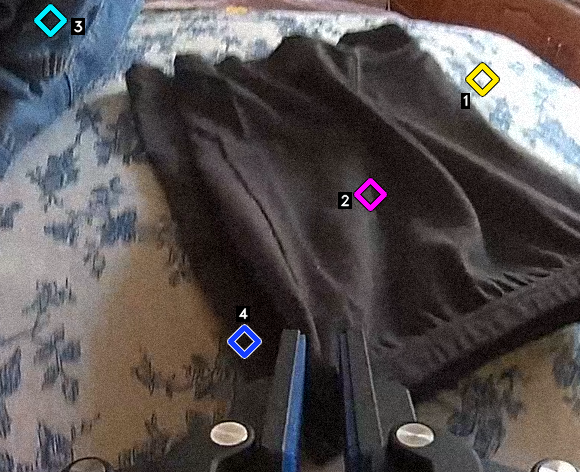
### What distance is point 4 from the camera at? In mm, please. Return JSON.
{"result_mm": 157}

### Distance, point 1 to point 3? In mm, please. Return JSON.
{"result_mm": 357}

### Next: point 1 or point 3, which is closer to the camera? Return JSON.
{"result": "point 3"}

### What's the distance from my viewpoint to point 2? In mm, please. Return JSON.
{"result_mm": 208}

